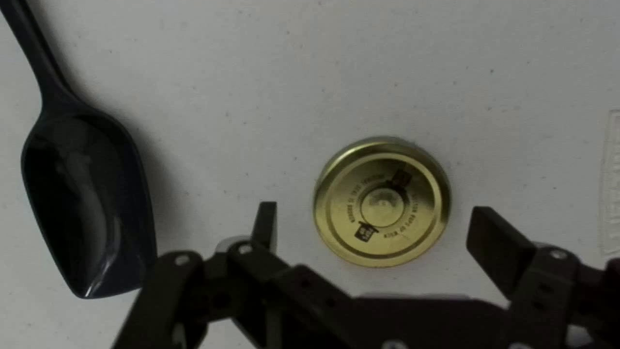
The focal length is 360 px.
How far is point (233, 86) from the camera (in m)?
0.16
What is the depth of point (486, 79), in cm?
15.8
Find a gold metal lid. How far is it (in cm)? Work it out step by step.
Position in the image: (381, 199)
Endpoints: (314, 202), (449, 202)
Apparent size = 449 - 314 = 135 px
Real size ≈ 6.3 cm
Distance = focal length · real size / apparent size = 360 · 6.3 / 135 = 16.8 cm
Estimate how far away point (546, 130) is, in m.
0.16
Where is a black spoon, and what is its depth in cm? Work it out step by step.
Position in the image: (83, 172)
Endpoints: (49, 49), (115, 294)
Apparent size = √((115 - 49)² + (294 - 49)²) = 254 px
Real size ≈ 11.2 cm
Distance = focal length · real size / apparent size = 360 · 11.2 / 254 = 15.9 cm
